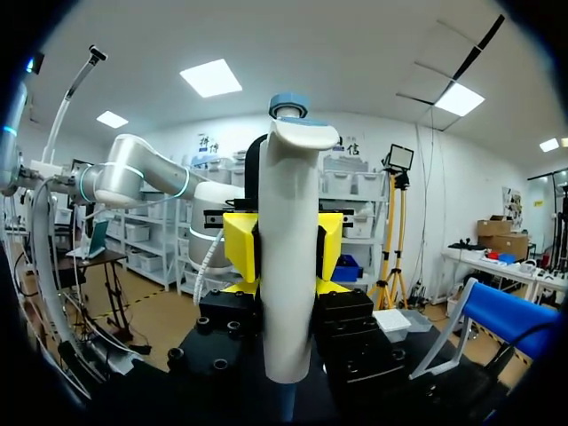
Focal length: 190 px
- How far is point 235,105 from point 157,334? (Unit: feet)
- 9.5 feet.
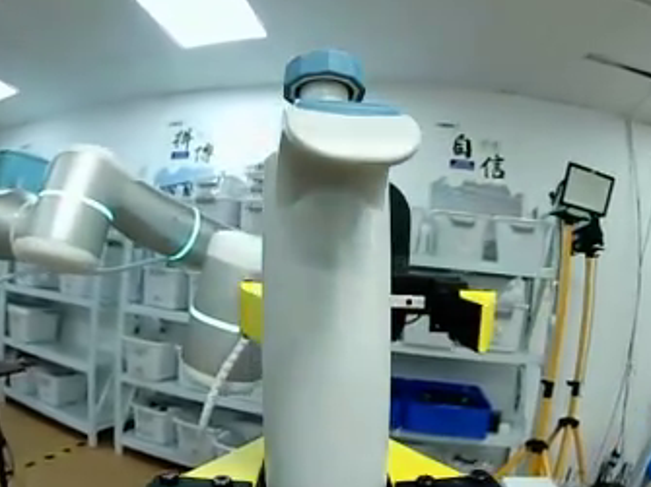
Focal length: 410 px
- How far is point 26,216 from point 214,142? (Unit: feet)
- 8.2 feet.
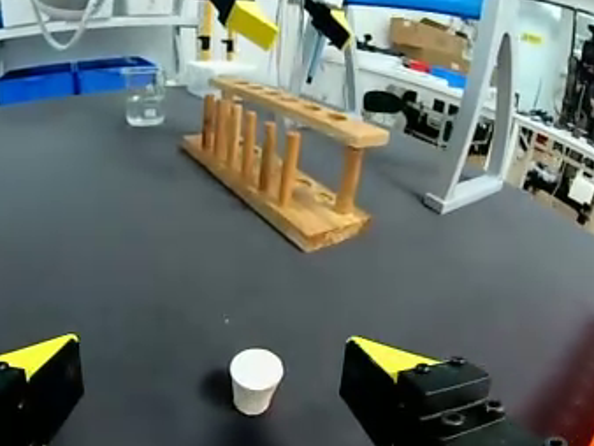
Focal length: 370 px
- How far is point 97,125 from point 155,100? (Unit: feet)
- 0.3 feet.
